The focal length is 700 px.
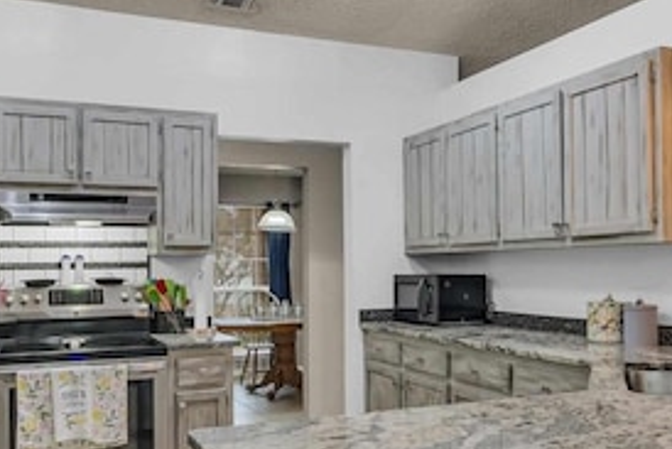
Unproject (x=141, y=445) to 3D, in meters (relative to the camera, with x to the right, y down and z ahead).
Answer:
(-0.99, 1.13, 3.45)

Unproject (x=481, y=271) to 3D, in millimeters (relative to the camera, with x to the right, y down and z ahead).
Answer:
(966, 326, 4610)

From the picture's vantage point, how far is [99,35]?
4194mm

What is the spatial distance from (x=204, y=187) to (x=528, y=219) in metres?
1.85

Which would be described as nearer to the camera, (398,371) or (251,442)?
(251,442)

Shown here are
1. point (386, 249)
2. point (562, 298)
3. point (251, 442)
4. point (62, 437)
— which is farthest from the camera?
point (386, 249)

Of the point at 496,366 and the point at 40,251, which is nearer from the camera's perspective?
the point at 496,366

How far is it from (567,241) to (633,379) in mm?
1076

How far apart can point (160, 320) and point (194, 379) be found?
2.05ft

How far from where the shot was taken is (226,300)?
8396 millimetres

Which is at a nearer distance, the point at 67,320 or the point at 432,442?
the point at 432,442

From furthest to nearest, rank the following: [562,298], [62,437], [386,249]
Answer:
[386,249] > [562,298] > [62,437]

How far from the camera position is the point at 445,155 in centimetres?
440

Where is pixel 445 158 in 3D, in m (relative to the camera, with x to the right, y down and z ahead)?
(0.68, -0.39, 4.40)

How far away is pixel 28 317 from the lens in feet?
12.5

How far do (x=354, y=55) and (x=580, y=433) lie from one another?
385 centimetres

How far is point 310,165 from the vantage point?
576 centimetres

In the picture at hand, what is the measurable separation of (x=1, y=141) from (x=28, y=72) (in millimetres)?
505

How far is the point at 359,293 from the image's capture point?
4745 mm

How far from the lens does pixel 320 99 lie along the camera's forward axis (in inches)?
186

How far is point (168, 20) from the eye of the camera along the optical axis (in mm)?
4348

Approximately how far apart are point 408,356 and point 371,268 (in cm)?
82

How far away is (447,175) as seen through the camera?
437cm
